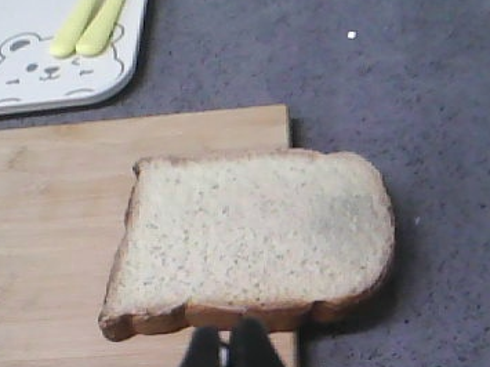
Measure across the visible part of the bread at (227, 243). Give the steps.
Actual size ≈ 13.5 cm
Edges: (117, 250), (394, 233)
Size in pixels = √((394 − 117)² + (250 − 233)²) = 278 px
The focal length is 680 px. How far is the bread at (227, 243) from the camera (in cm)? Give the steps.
Distance from the camera = focal length × actual size / size in pixels = 680 × 13.5 / 278 = 33.0 cm
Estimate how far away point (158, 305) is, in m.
0.315
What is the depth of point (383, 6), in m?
0.509
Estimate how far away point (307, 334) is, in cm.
32.8
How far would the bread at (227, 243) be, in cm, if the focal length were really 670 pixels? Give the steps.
Distance from the camera = focal length × actual size / size in pixels = 670 × 13.5 / 278 = 32.5 cm
